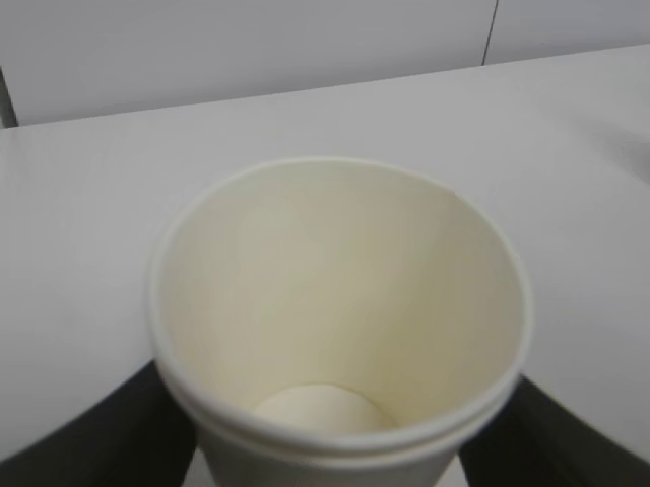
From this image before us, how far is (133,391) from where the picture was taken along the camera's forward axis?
3.55 inches

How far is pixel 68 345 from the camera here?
17.3 centimetres

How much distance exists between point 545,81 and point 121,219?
37.1 cm

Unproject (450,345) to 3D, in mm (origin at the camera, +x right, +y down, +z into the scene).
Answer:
(30, 28, 119)

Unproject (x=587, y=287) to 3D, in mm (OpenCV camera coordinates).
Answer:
(111, 26, 213)

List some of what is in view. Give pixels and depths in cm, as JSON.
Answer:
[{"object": "cup", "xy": [341, 303], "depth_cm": 13.9}]

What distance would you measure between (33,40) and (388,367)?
0.299 meters

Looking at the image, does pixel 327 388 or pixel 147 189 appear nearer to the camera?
pixel 327 388

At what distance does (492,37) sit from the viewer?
478 millimetres

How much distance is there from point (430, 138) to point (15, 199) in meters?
0.239

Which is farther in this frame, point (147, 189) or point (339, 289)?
point (147, 189)

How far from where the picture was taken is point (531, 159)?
0.310 metres

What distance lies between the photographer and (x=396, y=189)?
0.391ft

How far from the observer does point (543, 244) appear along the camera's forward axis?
237 mm

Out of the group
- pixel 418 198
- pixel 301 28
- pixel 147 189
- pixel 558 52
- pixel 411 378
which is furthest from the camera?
pixel 558 52

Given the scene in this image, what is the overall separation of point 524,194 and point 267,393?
18.9 centimetres

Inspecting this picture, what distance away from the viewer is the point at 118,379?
162 mm

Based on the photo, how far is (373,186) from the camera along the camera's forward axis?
12.0cm
